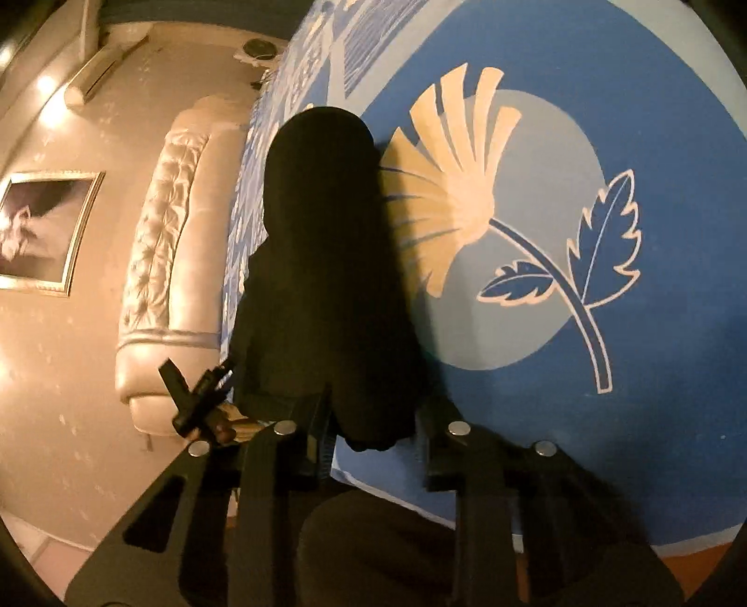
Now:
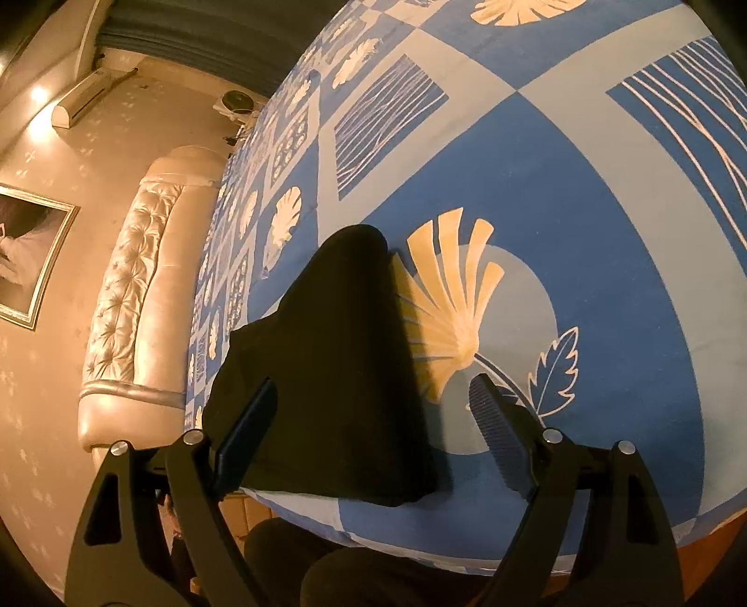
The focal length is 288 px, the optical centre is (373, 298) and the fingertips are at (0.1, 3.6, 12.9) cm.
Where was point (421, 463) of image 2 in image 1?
[406, 389]
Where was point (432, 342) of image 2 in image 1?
[433, 214]
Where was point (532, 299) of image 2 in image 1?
[562, 138]
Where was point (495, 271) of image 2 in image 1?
[510, 115]
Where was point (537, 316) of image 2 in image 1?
[572, 158]
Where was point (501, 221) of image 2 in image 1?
[512, 64]
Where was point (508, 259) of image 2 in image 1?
[525, 100]
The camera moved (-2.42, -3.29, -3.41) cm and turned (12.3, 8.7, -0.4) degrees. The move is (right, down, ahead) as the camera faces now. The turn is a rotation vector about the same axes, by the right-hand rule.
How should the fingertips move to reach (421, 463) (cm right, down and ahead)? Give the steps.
In image 1: (406, 389)
Lens distortion: too large to triangulate
Depth by eye: about 12.6 cm
Right of the camera: about 2.4 cm
Down from the camera: about 8.3 cm
From the fingertips = (right, down, depth) - fingertips = (2.4, 8.3, 12.6) - (0.1, 3.6, 12.9) = (2.3, 4.7, -0.3) cm
Between the fingers? no
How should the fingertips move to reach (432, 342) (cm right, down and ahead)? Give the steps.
In image 1: (433, 214)
Lens distortion: small
Corrected for the turn = (433, 214) rotated by (-12.3, -8.7, 0.4) degrees = (387, 279)
Parallax in y = 279 - 342 = -63 px
Pixels from centre = 279 - 298 = -19 px
Depth = (focal length * move down - pixels from centre * move ahead) / parallax = (288 * (-3.29) - (-19) * (-3.41)) / (-63) = (-947.52 - 64.79) / (-63) = -1012.31 / (-63) = 16.1 cm
Right of the camera = (x - centre x) * depth / focal length = (432 - 373) * 16.1 / 288 = 3.3 cm
Down from the camera = (y - centre y) * depth / focal length = (342 - 298) * 16.1 / 288 = 2.5 cm
From the fingertips = (right, down, depth) - fingertips = (3.3, 2.5, 16.1) - (0.1, 3.6, 12.9) = (3.2, -1.1, 3.2) cm
Between the fingers? no
